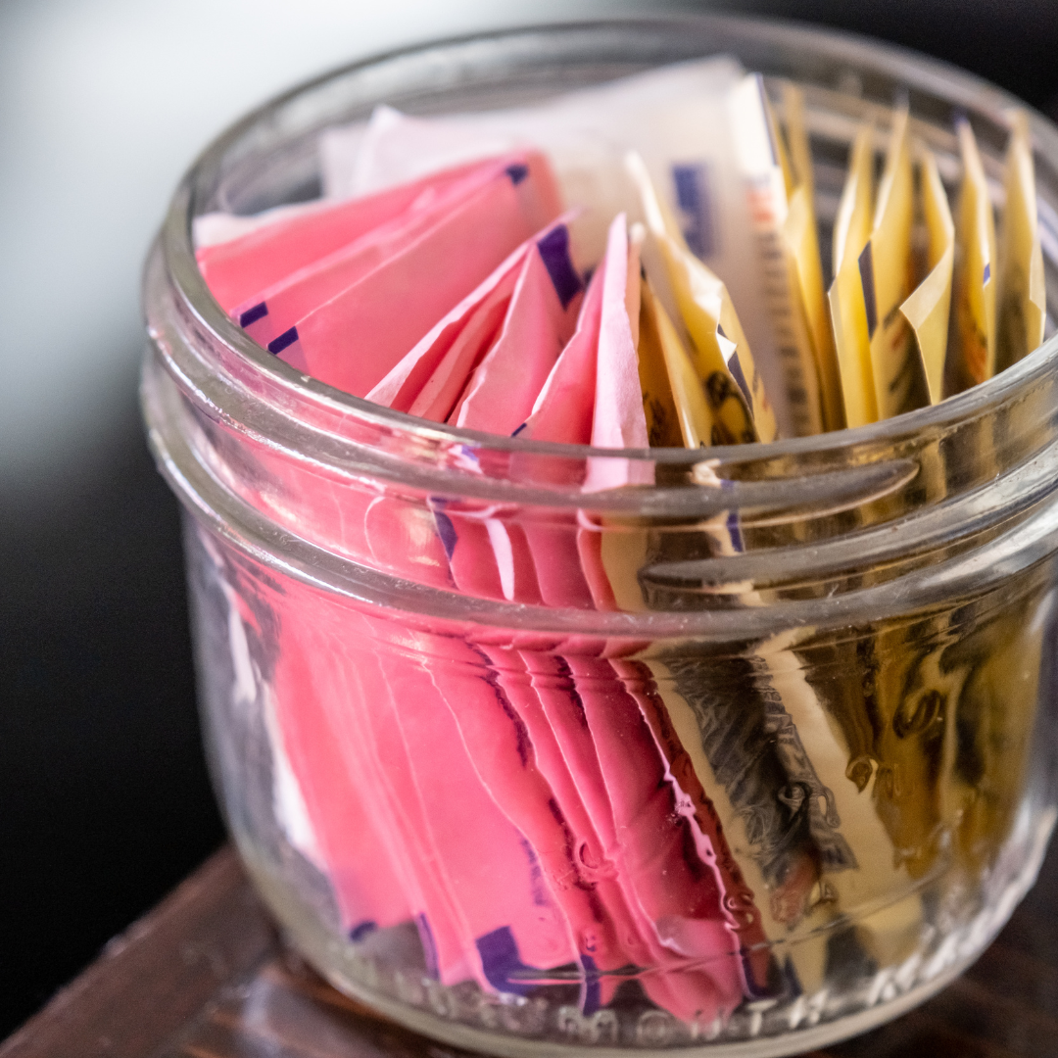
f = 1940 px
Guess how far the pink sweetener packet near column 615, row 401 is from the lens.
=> 156mm.
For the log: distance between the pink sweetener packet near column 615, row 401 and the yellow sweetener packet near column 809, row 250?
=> 27mm.
